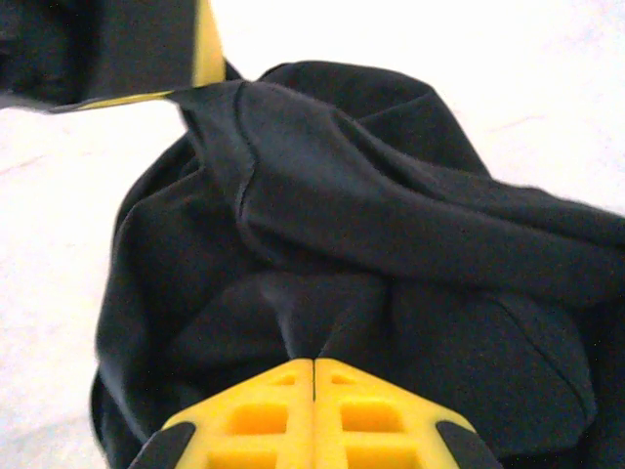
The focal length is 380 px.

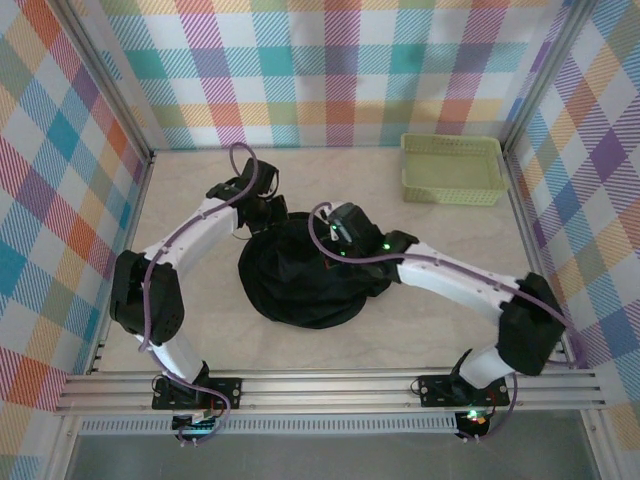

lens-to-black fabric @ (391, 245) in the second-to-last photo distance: 5.4 in
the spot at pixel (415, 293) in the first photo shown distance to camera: 5.7 in
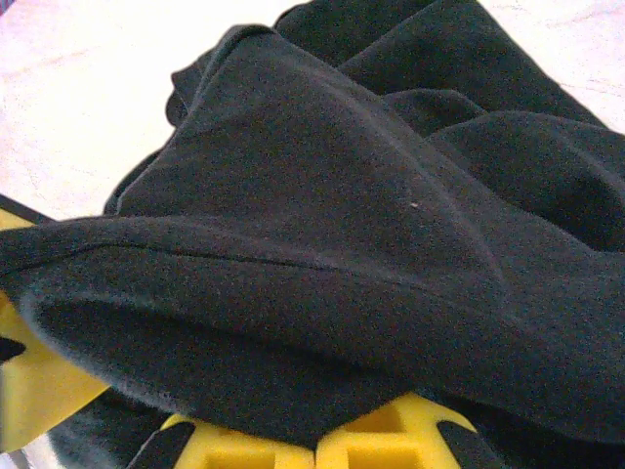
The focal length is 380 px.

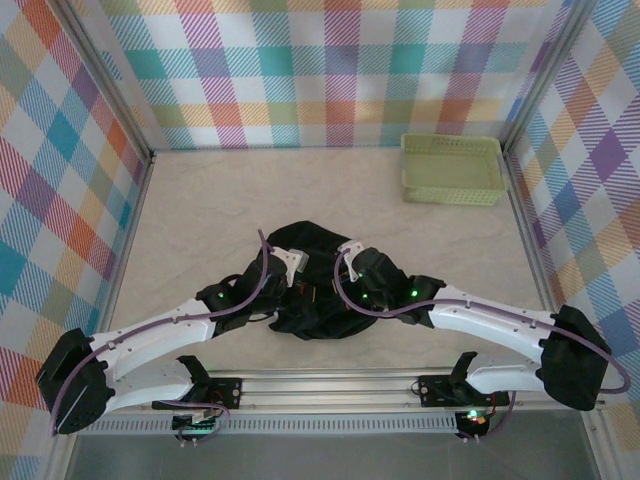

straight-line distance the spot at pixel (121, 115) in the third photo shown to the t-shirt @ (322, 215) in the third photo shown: 12.2 in
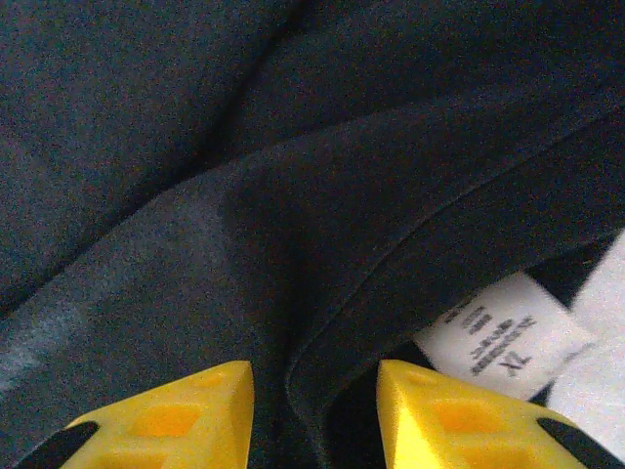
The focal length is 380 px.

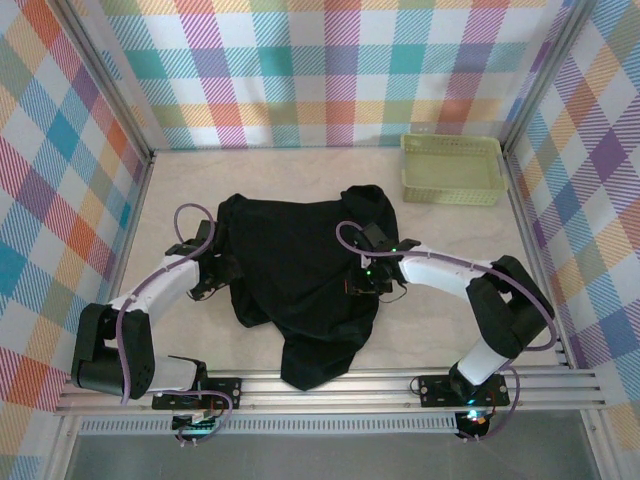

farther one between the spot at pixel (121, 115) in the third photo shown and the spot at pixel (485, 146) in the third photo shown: The spot at pixel (121, 115) in the third photo shown
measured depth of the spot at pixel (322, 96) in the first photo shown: 10.6 in
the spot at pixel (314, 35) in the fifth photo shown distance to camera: 4.1 in
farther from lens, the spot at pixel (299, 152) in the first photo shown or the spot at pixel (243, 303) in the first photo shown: The spot at pixel (243, 303) in the first photo shown
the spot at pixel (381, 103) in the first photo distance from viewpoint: 10.1 in
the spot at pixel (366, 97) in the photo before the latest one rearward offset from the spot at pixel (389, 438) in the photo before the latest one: 0.9 in
